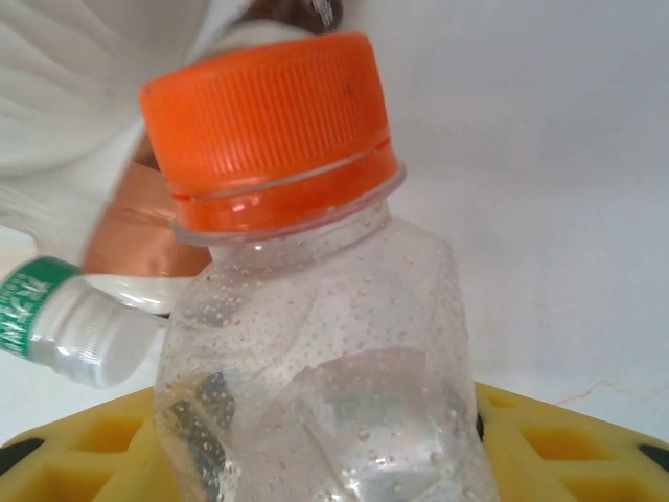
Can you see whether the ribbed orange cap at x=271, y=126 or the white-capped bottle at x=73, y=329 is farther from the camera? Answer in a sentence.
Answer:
That would be the white-capped bottle.
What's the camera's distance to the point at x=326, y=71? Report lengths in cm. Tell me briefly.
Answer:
6.1 centimetres from the camera.
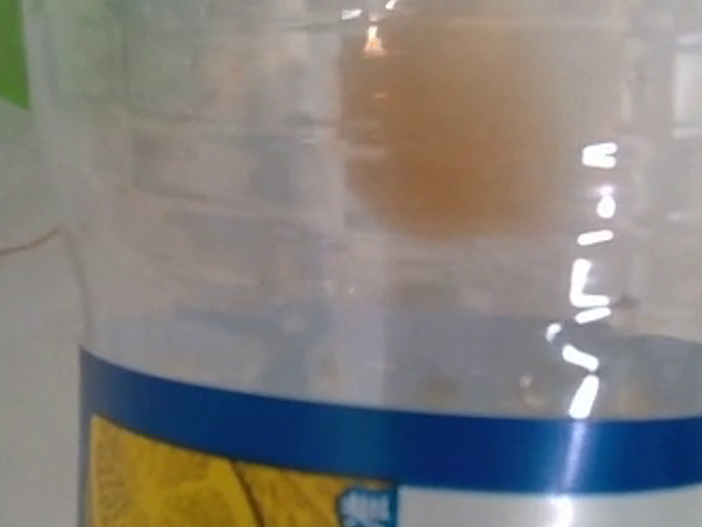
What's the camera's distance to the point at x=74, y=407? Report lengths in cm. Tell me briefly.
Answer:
14.7 centimetres from the camera.
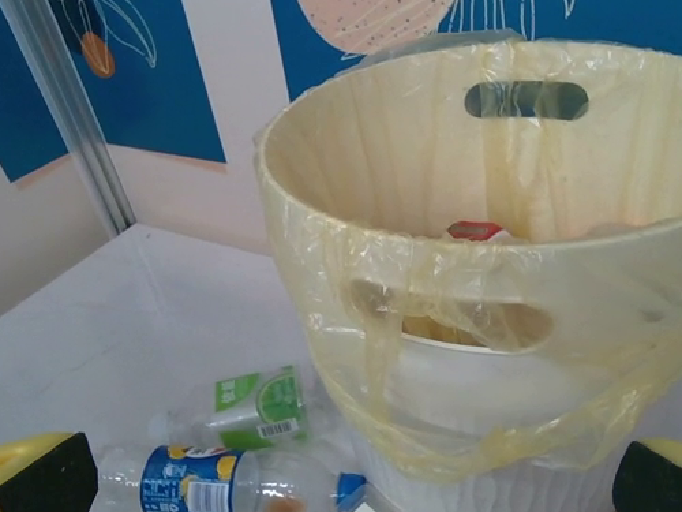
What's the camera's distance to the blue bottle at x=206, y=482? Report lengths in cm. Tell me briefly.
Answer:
40.1 centimetres from the camera.
